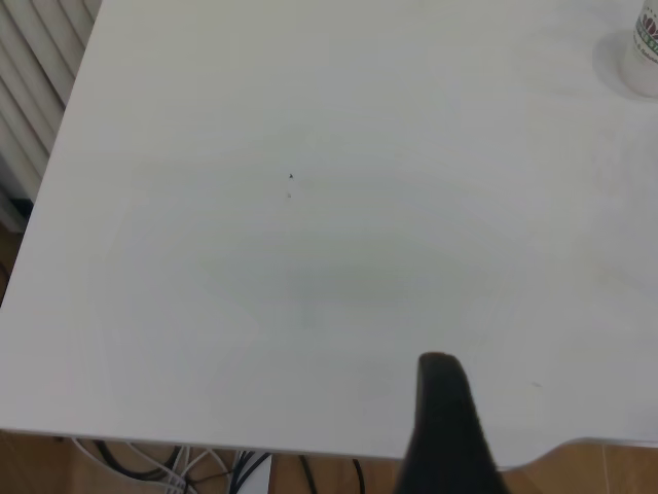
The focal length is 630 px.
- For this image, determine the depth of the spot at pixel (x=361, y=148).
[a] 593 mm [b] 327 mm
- a
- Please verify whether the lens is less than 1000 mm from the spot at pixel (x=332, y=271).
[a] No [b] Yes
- b
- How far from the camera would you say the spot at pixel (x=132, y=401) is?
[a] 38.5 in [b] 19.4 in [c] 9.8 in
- b
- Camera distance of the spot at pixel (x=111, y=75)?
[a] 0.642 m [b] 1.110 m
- a
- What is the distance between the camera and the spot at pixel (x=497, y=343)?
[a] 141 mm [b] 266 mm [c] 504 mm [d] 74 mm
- c
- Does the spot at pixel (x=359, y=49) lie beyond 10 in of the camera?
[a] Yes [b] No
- a
